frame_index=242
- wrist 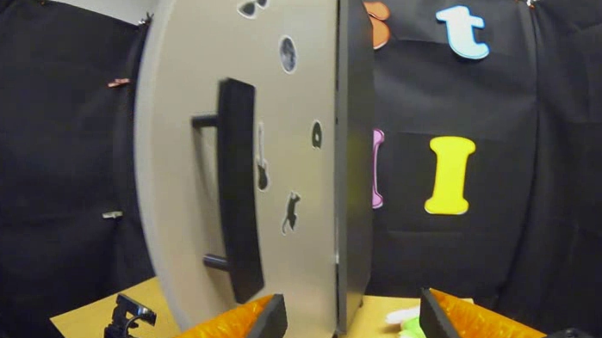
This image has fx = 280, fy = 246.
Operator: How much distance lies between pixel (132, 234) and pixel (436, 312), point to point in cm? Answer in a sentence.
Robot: In the real scene, pixel (132, 234) and pixel (436, 312) are separated by 112.0 centimetres, point to point.
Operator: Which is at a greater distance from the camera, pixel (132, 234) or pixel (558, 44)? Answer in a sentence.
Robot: Comparing how far pixel (132, 234) and pixel (558, 44) are from the camera, the farther is pixel (132, 234).
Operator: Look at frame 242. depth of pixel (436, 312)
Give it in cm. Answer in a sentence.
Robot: The distance between the lens and pixel (436, 312) is 10.3 centimetres.
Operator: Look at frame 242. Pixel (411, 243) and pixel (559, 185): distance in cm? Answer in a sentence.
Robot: The real-world distance between pixel (411, 243) and pixel (559, 185) is approximately 52.7 centimetres.
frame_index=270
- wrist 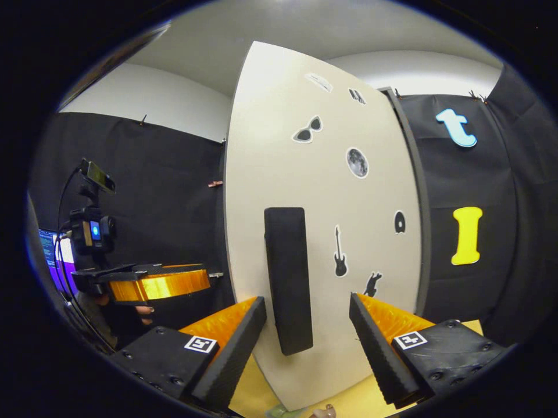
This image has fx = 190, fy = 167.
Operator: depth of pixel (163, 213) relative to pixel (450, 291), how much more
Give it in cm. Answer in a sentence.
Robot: The additional distance from the camera to pixel (163, 213), beyond pixel (450, 291), is 35.1 centimetres.
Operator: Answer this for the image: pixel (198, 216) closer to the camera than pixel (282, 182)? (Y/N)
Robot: N
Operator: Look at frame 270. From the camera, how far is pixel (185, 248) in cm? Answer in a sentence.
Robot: From where the picture was taken, pixel (185, 248) is about 81.9 centimetres away.
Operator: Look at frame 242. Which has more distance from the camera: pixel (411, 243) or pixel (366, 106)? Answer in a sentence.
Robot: Checking pixel (366, 106) against pixel (411, 243), the farther from the camera turns out to be pixel (411, 243).
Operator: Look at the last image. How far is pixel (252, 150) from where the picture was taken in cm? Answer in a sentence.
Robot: Pixel (252, 150) has a depth from the camera of 15.3 centimetres.
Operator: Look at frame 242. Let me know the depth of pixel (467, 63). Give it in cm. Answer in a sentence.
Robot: Seen from the camera, pixel (467, 63) lies at a depth of 70.9 centimetres.
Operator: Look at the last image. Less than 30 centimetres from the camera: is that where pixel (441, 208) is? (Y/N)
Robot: N
